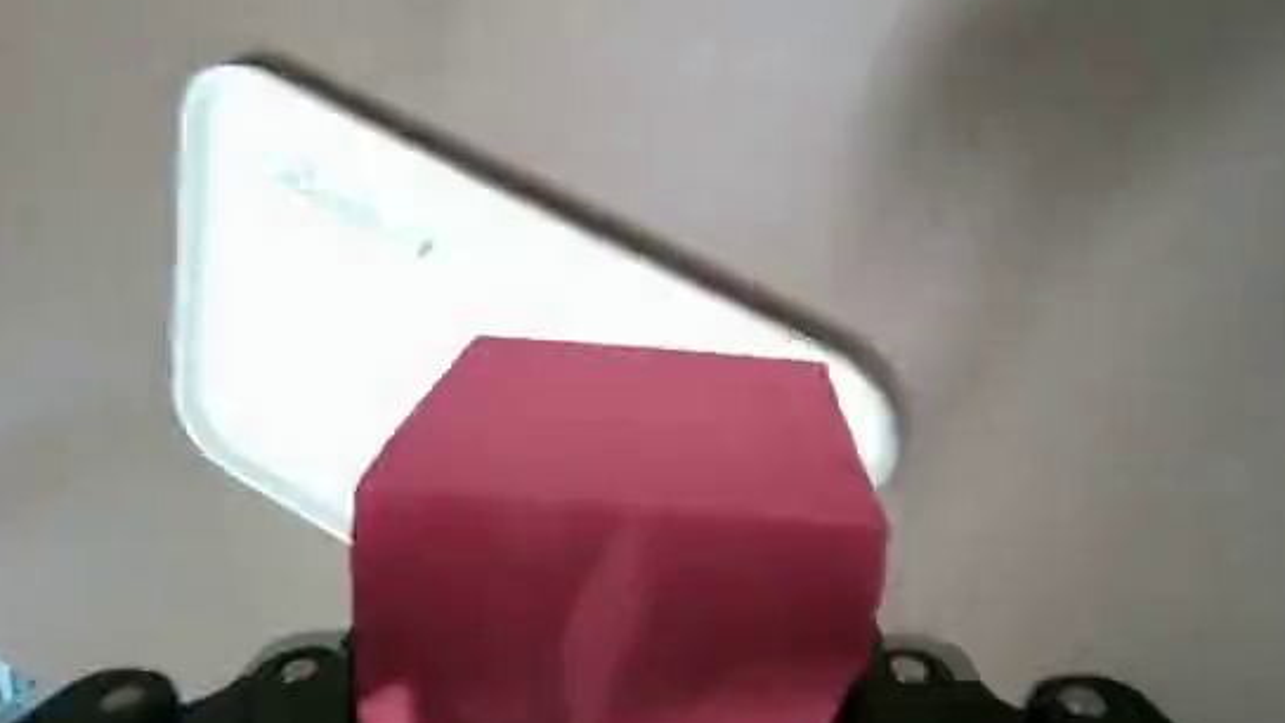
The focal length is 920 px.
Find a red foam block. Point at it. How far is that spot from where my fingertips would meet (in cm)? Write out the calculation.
Where the fingertips would meet: pixel (633, 575), depth ~ 15.6 cm
Red foam block: pixel (622, 546), depth ~ 10.0 cm
Ahead = object depth - fingertip depth = 10.0 - 15.6 = -5.6 cm
Right of the fingertips ~ 0.2 cm
Down from the fingertips ~ -2.1 cm
Total distance = sqrt(ahead**2 + right**2 + down**2) = sqrt((-5.6)**2 + 0.2**2 + (-2.1)**2) = 6.0 cm
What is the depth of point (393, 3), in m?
0.306
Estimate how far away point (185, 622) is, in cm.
53.3
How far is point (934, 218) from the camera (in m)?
0.274
